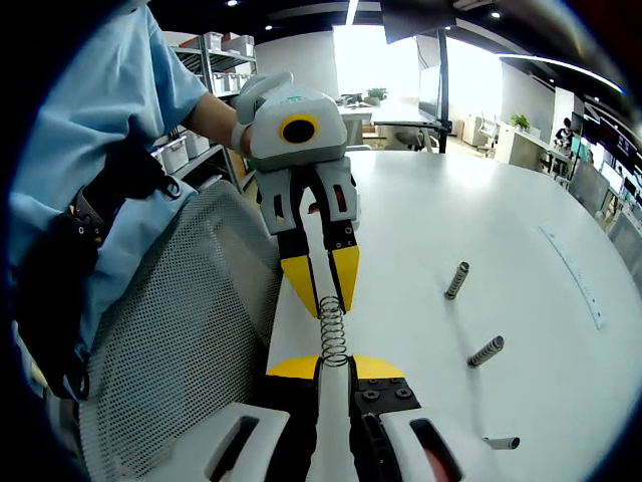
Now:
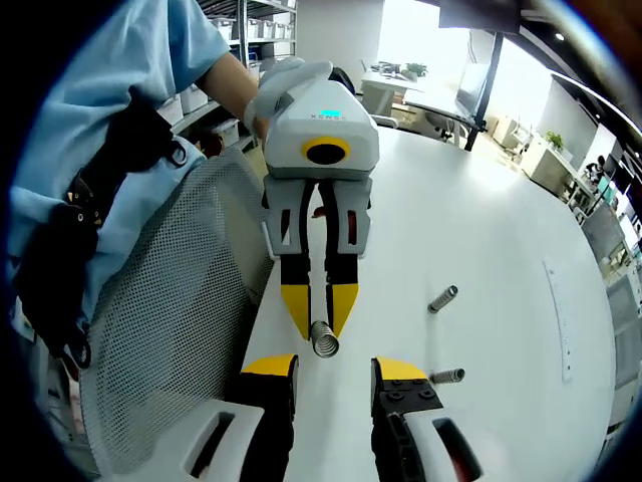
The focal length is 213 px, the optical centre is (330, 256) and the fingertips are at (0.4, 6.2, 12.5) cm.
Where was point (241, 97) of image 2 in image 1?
[226, 127]
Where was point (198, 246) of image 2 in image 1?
[201, 279]
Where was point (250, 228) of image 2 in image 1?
[251, 263]
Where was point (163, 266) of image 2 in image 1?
[165, 296]
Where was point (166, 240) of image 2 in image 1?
[167, 270]
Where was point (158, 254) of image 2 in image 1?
[160, 284]
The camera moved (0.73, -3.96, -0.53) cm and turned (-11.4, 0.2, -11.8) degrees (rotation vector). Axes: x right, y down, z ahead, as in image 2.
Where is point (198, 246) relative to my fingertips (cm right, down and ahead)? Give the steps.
In image 1: (201, 279)
Lens distortion: noticeable, but triangulation still works here
Corrected for the turn = (201, 279) rotated by (11.4, -0.2, 11.8) degrees = (201, 209)
Shift in y = 209 − 246 = -37 px
Pixels from centre = 209 − 256 = -47 px
Depth = (focal length × move down − pixels from centre × move ahead) / shift = (213 × (-3.96) − (-47) × (-0.53)) / (-37) = (-843.48 − 24.91) / (-37) = -868.39 / (-37) = 23.5 cm
Right of the camera ≈ -17.0 cm
Down from the camera ≈ -1.2 cm
Offset = (right, down, depth) − fingertips = (-17.0, -1.2, 23.5) − (0.4, 6.2, 12.5) = (-17.4, -7.4, 11.0) cm
Between the fingers? no
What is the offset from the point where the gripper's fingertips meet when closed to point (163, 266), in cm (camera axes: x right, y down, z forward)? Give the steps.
In image 1: (165, 296)
Lens distortion: noticeable, but triangulation still works here
Corrected for the turn = (165, 296) rotated by (11.4, -0.2, 11.8) degrees = (164, 219)
Shift in y = 219 − 266 = -47 px
Pixels from centre = 219 − 256 = -37 px
Depth = (focal length × move down − pixels from centre × move ahead) / shift = (213 × (-3.96) − (-37) × (-0.53)) / (-47) = (-843.48 − 19.61) / (-47) = -863.09 / (-47) = 18.4 cm
Right of the camera ≈ -18.8 cm
Down from the camera ≈ 1.2 cm
Offset = (right, down, depth) − fingertips = (-18.8, 1.2, 18.4) − (0.4, 6.2, 12.5) = (-19.2, -5.0, 5.9) cm
Between the fingers? no
